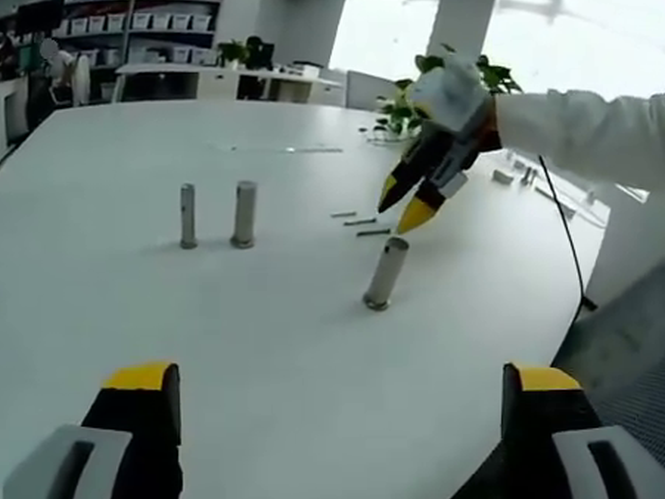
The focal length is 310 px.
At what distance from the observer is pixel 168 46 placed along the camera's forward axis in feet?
11.998

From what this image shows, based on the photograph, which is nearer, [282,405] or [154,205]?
[282,405]

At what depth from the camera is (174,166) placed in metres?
0.435

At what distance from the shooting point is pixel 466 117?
0.270 m

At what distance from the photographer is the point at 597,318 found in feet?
0.892

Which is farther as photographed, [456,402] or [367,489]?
[456,402]

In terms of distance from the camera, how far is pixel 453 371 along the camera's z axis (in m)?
0.228

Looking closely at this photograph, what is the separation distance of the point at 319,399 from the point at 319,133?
2.346ft

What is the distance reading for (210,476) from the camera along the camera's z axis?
12.8 centimetres

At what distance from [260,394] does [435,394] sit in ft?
0.414

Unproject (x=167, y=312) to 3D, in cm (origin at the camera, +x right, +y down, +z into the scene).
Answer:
(-12.8, 5.0, 21.6)

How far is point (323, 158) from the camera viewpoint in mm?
606

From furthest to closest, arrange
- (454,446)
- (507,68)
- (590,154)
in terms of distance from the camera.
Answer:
(507,68) > (590,154) > (454,446)

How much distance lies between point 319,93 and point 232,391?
3411mm

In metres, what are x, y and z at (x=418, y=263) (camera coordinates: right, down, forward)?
(0.099, 0.017, 0.353)

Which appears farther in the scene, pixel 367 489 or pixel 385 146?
pixel 385 146

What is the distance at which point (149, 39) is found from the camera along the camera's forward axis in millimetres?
3408

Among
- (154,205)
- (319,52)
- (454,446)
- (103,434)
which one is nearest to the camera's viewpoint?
(103,434)

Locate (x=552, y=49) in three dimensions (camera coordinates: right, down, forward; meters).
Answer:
(1.745, -1.551, 1.624)

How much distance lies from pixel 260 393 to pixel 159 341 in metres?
0.081

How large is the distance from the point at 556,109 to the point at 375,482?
368 millimetres

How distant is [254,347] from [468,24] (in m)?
3.111

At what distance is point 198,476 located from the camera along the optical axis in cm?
12.5
